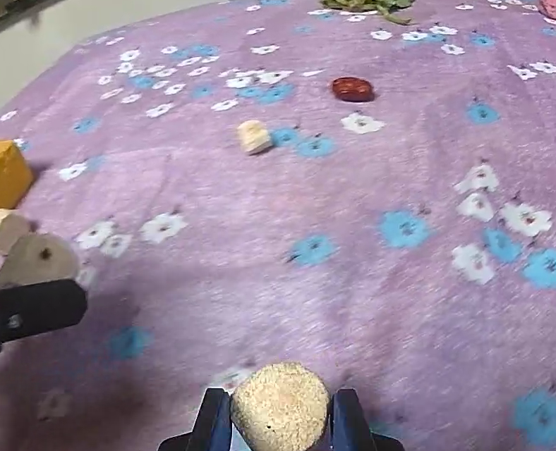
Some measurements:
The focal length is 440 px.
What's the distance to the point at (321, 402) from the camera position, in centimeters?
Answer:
Roughly 11.0 cm.
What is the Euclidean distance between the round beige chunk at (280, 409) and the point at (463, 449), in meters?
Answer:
Close to 0.067 m.
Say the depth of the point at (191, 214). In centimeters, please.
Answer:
The camera is 23.6 cm from the point at (191, 214).
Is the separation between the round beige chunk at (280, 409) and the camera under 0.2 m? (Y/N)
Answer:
Y
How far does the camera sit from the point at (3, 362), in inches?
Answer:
Depth: 7.4 in.
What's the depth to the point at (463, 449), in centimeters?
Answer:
Estimated at 12.0 cm.
